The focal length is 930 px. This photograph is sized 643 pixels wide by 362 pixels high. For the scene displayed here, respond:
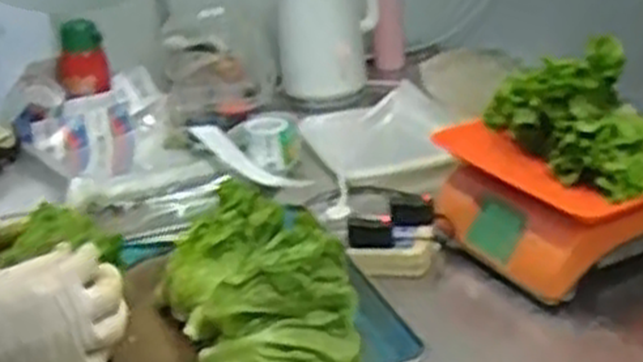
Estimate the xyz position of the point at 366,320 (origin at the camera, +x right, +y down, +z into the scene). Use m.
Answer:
(0.036, 0.113, 0.751)

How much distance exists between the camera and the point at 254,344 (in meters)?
0.704

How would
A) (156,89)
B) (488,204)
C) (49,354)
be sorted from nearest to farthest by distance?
(49,354) < (488,204) < (156,89)

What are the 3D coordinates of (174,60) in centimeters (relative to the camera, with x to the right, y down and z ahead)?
(-21.6, -17.7, 136.9)

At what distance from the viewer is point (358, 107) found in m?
1.455

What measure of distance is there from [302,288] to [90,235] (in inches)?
6.56

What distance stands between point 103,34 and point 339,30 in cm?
39.4

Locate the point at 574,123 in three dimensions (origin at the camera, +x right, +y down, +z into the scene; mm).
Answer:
(264, -60, 965)

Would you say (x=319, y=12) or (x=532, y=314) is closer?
(x=532, y=314)

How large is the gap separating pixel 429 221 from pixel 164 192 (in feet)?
1.317

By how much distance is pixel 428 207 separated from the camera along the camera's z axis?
107.2cm

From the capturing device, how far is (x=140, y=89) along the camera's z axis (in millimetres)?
1421

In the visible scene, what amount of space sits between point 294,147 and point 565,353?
55.3 cm

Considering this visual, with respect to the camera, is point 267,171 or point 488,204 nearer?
point 488,204

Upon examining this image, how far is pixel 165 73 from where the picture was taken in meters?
1.387

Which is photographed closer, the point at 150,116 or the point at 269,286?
the point at 269,286

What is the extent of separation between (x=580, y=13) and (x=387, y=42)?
48.5 centimetres

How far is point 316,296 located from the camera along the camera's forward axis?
28.30 inches

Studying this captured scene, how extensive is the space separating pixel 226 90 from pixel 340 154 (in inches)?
7.82

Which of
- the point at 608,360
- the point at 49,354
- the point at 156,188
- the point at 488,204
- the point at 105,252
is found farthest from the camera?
the point at 156,188

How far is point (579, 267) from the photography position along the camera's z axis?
3.089 feet

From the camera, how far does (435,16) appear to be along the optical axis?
175.3 centimetres

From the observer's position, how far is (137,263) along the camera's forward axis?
0.933 metres
